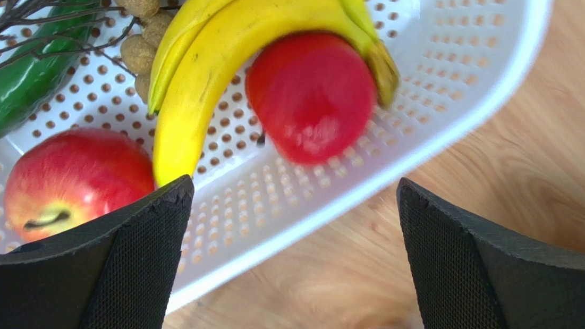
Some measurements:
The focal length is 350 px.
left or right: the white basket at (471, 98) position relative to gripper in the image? Right
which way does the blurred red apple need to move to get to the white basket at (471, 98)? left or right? Right
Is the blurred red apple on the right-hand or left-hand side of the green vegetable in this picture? Right
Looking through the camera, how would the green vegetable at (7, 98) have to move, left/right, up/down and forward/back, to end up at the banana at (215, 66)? Right by 13.2 centimetres, up by 1.3 centimetres, back by 2.6 centimetres
